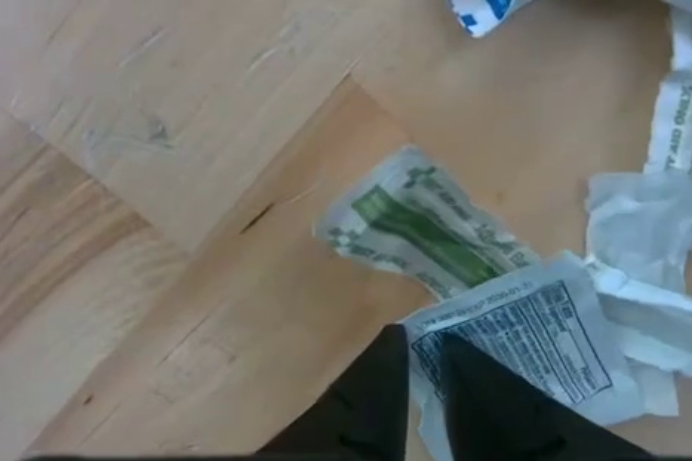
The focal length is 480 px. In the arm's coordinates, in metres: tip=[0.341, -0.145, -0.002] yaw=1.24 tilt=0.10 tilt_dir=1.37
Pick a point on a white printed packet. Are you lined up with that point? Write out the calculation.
White printed packet: pixel (528, 317)
Where the gripper would land: (423, 355)
Offset right in the picture ≈ 0.015 m
Offset up in the picture ≈ 0.017 m
Picture right, in the arm's axes = (cos(yaw), sin(yaw)) = (cos(1.24), sin(1.24)) = (0.325, 0.946)
Picture up, in the arm's axes = (-sin(yaw), cos(yaw)) = (-0.946, 0.325)
Move = offset right × picture right + offset up × picture up = 0.015 × (0.325, 0.946) + 0.017 × (-0.946, 0.325) = (-0.011, 0.020) m
Goal = tip + move = (0.341, -0.145) + (-0.011, 0.020) = (0.330, -0.125) m
Distance to move = √((-0.011)² + 0.020²) = 0.023 m
Lined up (within 0.02 m)? 0.023 ≥ 0.02, so no
